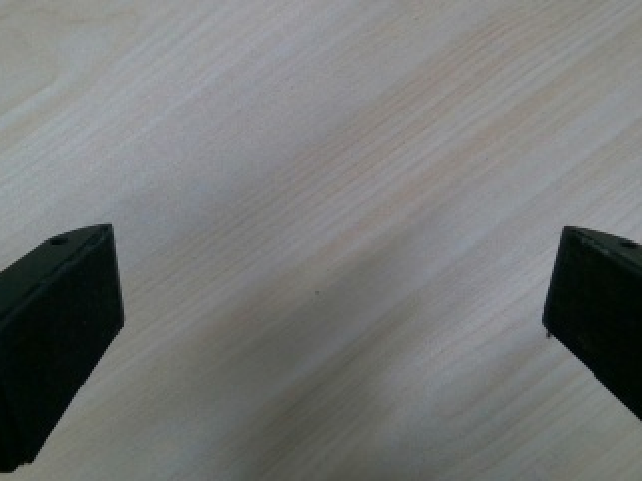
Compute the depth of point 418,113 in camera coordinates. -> 145 millimeters
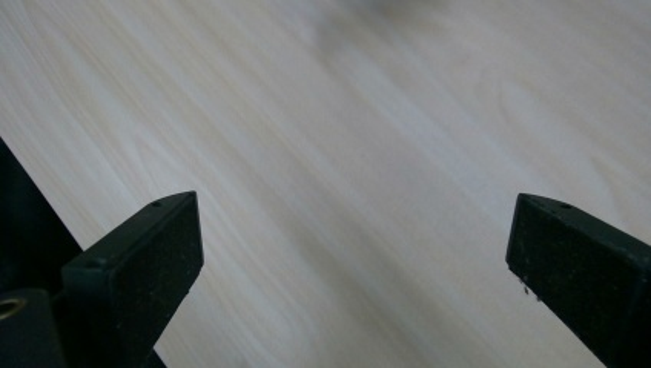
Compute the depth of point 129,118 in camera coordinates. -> 213 millimeters
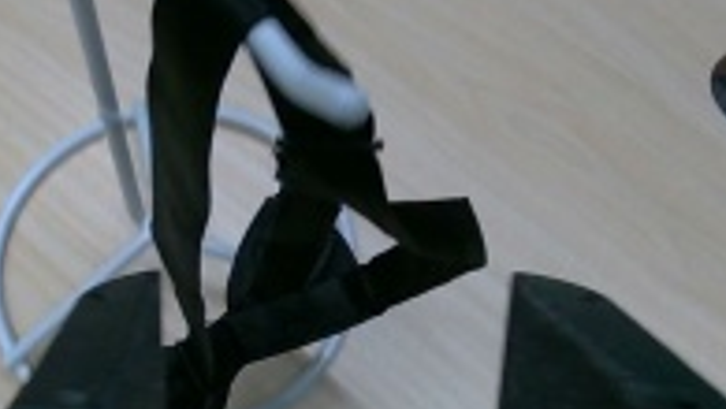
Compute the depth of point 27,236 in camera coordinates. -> 293 millimeters
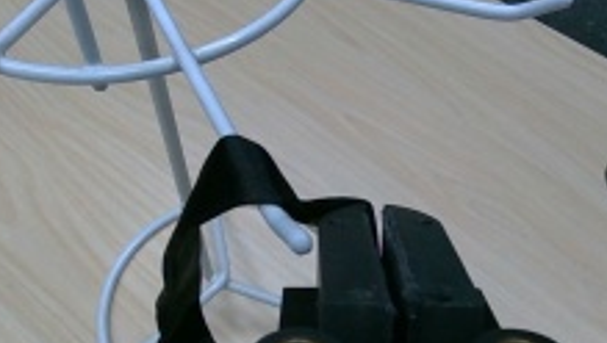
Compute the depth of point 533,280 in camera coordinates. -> 322 millimeters
